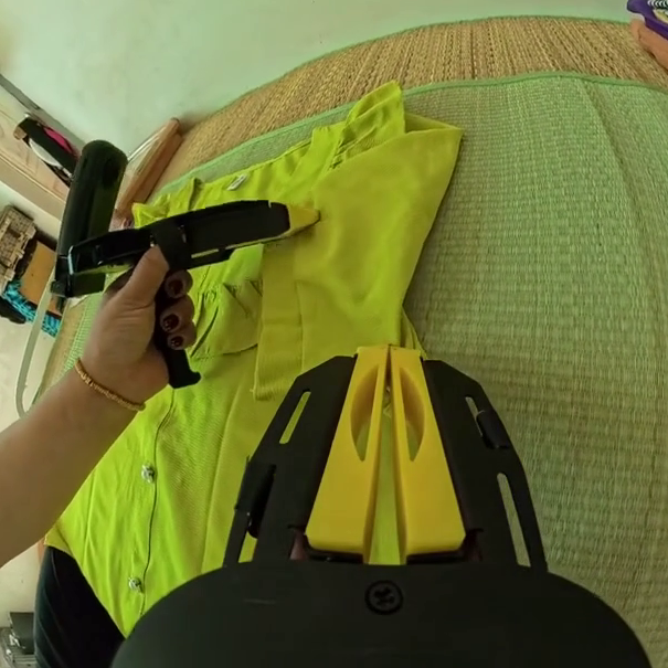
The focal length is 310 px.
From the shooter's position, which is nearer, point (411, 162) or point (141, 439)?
point (411, 162)

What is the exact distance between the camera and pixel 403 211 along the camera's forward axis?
26.6cm

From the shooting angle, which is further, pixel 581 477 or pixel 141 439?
pixel 141 439

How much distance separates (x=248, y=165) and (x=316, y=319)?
40.1cm

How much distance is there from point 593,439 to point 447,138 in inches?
12.35

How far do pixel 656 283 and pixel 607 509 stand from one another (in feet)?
0.548

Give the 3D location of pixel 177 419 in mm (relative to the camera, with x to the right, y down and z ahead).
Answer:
(-195, 99, 353)

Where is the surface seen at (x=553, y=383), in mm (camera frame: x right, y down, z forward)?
(145, 32, 171)

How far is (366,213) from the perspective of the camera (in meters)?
0.284

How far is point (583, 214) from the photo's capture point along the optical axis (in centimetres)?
19.3

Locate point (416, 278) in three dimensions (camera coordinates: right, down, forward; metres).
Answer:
(0.070, -0.048, 0.257)

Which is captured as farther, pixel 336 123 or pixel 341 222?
pixel 336 123

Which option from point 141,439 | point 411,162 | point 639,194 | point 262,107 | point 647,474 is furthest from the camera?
point 262,107

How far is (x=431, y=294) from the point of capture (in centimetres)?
24.5

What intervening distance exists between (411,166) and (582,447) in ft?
0.947

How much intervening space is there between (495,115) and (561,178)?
0.438 ft

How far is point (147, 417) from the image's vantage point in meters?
0.393

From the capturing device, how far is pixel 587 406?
153 mm

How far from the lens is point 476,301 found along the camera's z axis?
0.724ft

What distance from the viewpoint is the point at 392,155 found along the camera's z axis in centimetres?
29.2

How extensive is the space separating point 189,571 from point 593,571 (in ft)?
1.233

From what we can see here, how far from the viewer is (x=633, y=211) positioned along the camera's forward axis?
0.168m

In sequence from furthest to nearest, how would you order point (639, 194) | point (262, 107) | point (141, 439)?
point (262, 107) > point (141, 439) > point (639, 194)
